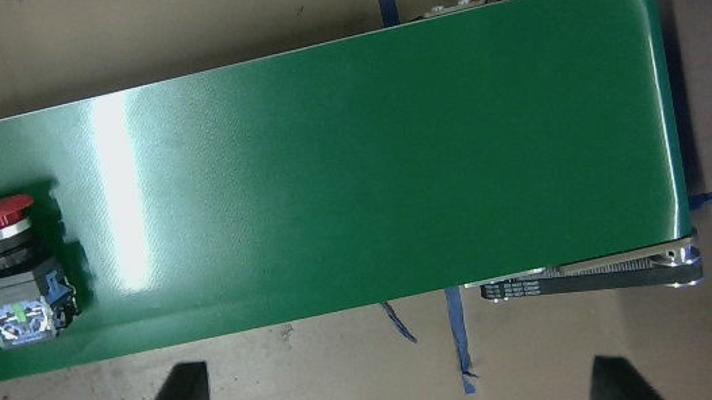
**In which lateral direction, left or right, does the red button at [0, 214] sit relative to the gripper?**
left

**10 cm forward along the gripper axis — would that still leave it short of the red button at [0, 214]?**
yes

